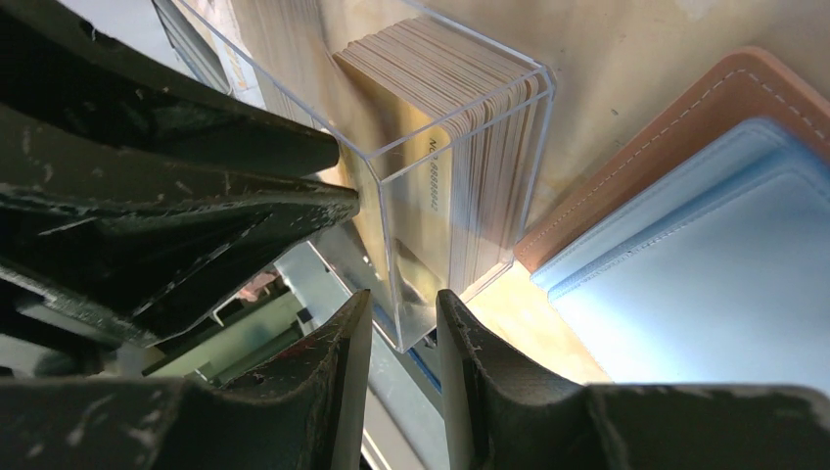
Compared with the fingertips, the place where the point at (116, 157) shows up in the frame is higher.
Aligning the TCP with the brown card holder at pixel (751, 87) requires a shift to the right.
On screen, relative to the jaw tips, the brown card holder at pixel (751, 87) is higher.
